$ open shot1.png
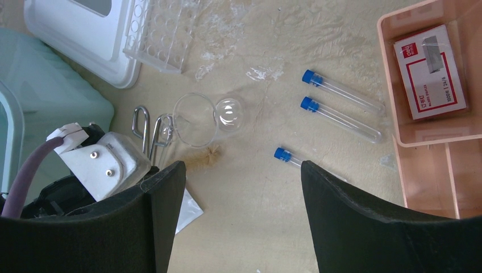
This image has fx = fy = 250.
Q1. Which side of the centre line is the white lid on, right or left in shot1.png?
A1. left

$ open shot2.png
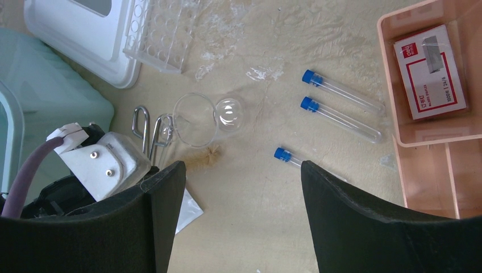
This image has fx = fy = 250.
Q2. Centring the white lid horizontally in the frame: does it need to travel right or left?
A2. right

